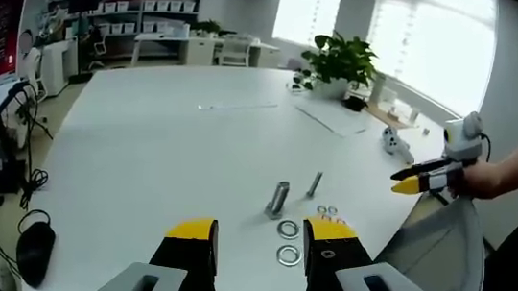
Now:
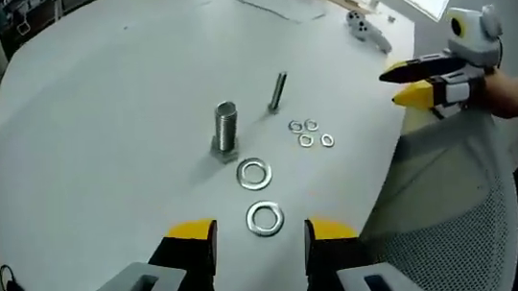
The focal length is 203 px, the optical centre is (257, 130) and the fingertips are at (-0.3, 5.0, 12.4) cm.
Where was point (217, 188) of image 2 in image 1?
[263, 232]
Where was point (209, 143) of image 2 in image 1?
[265, 205]
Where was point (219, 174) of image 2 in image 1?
[265, 225]
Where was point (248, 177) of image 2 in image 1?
[285, 230]
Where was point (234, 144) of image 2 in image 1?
[281, 209]
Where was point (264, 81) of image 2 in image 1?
[307, 176]
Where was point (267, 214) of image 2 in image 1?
[291, 253]
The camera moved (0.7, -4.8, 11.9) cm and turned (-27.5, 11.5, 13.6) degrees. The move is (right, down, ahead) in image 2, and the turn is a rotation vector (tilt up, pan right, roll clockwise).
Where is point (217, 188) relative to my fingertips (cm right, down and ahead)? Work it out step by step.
In image 1: (263, 232)
Lens distortion: too large to triangulate
Estimated depth ≈ 19.2 cm
Right of the camera ≈ -4.0 cm
Down from the camera ≈ 5.8 cm
From the fingertips = (right, down, depth) - fingertips = (-4.0, 5.8, 19.2) - (-0.3, 5.0, 12.4) = (-3.7, 0.8, 6.8) cm
Between the fingers? no
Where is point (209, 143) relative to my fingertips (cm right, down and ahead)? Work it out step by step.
In image 1: (265, 205)
Lens distortion: too large to triangulate
Estimated depth ≈ 22.2 cm
Right of the camera = (x - centre x) * depth / focal length = (209 - 257) * 22.2 / 203 = -5.2 cm
Down from the camera = (y - centre y) * depth / focal length = (143 - 130) * 22.2 / 203 = 1.4 cm
From the fingertips = (right, down, depth) - fingertips = (-5.2, 1.4, 22.2) - (-0.3, 5.0, 12.4) = (-4.9, -3.6, 9.8) cm
Between the fingers? no
